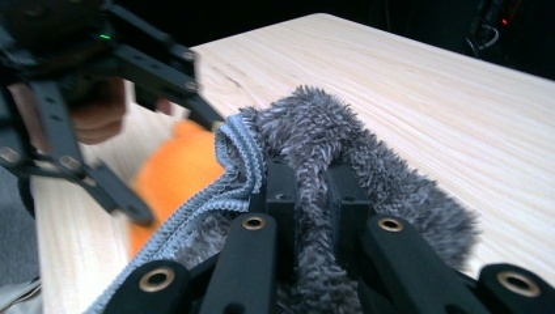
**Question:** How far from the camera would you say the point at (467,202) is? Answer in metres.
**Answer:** 0.242 metres

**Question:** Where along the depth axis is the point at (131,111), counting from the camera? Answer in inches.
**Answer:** 14.9 inches

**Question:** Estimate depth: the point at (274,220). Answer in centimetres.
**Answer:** 6.8 centimetres

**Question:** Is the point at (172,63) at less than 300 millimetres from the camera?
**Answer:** yep

